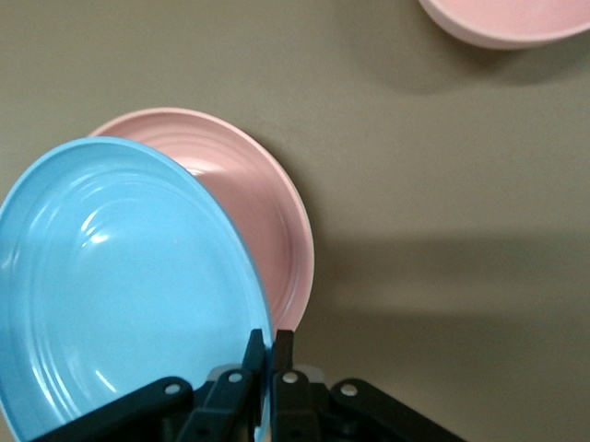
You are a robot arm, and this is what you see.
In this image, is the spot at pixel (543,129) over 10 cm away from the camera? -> Yep
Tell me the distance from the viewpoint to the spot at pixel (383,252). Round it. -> About 25 cm
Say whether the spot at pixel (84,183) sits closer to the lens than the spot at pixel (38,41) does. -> Yep
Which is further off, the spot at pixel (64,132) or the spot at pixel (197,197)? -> The spot at pixel (64,132)
